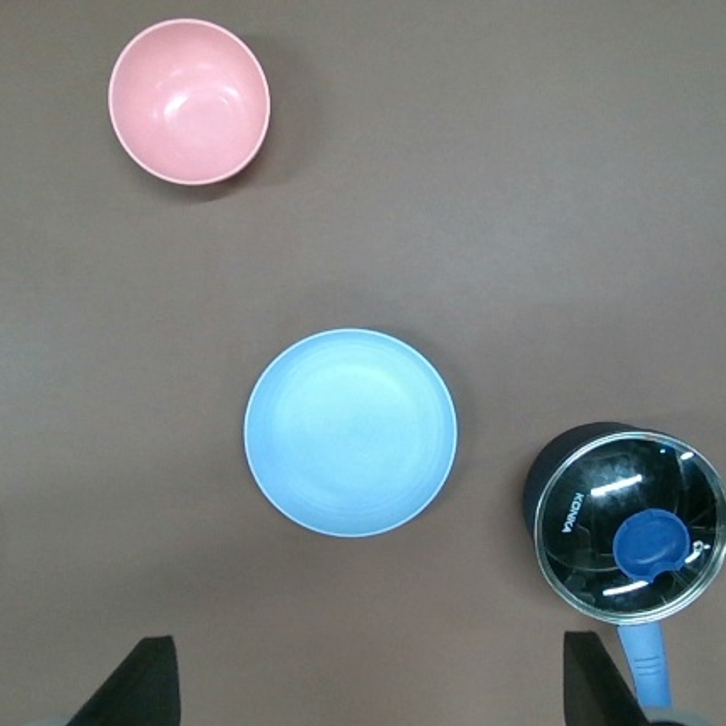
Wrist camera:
Tell me how wide the light blue plate at [352, 434] is. Report lengths in centimeters. No need to be exact.
Around 20 centimeters, I'd say.

What depth would a depth sensor at the camera report for the pink plate at [191, 102]? Report lengths in centimeters. No need to be exact.
Estimated at 58 centimeters.

If I'm looking through this camera, how far away is the light blue plate at [352, 434]? Report lengths in centimeters. No need to be exact.
Its depth is about 64 centimeters.

